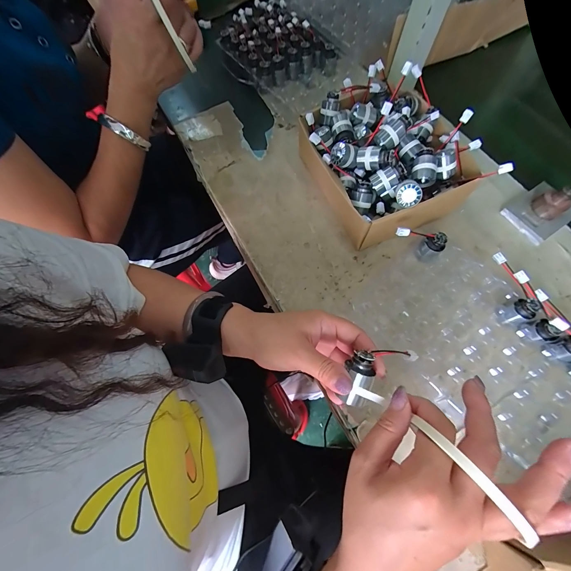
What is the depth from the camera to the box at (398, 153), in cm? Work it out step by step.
Edge pixels: (329, 91), (443, 250)
Actual size across the line of sight ≈ 28.7 cm
Apparent size = √((443 - 329)² + (250 - 91)²) = 196 px
Focal length ≈ 270 px
Depth = focal length × actual size / apparent size = 270 × 28.7 / 196 = 39.5 cm
